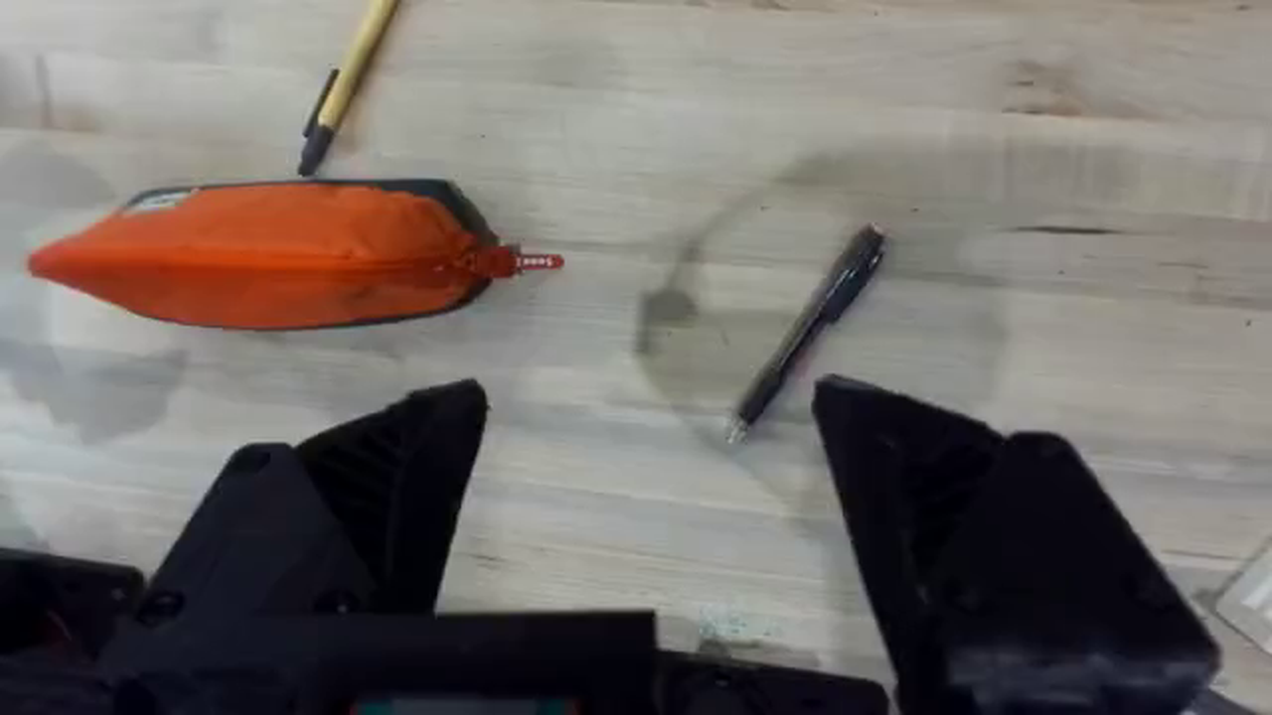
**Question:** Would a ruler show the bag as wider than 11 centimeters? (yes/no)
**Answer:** No.

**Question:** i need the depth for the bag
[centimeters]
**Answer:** 36.1 centimeters.

